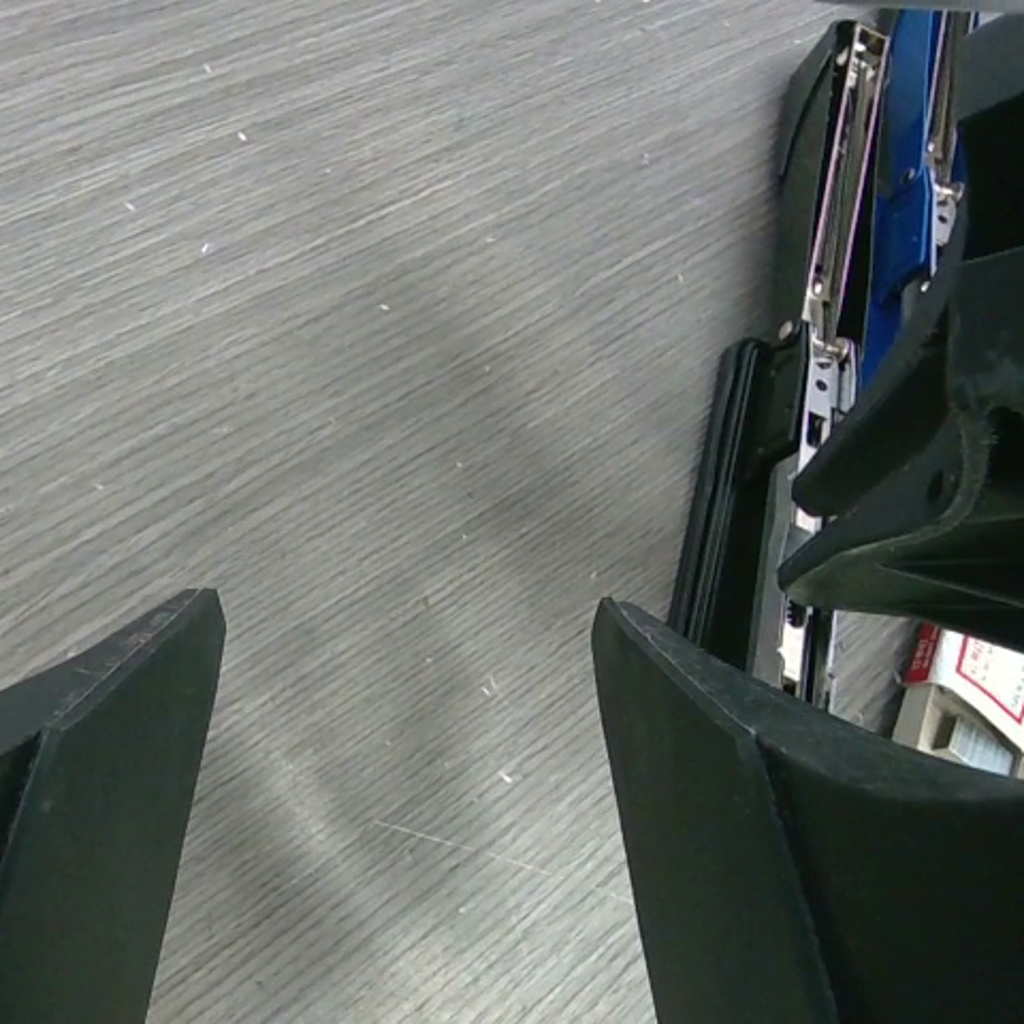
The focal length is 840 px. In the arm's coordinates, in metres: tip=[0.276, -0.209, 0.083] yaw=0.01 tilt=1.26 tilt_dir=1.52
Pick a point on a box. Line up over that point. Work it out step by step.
Box: at (973, 692)
Going straight down, the gripper lands at: (349, 678)
Error right in the picture ≈ 0.176 m
Error up in the picture ≈ 0.001 m
Picture right, in the arm's axes = (cos(yaw), sin(yaw)) = (cos(0.01), sin(0.01)) = (1.000, 0.010)
Picture up, in the arm's axes = (-sin(yaw), cos(yaw)) = (-0.010, 1.000)
Move = error right · picture right + error up · picture up = 0.176 · (1.000, 0.010) + 0.001 · (-0.010, 1.000) = (0.176, 0.003) m
Target = tip + move = (0.276, -0.209) + (0.176, 0.003) = (0.452, -0.206) m
Length of the move = √(0.176² + 0.003²) = 0.176 m
Lined up before moving (within 0.02 m)? 0.176 ≥ 0.02, so no
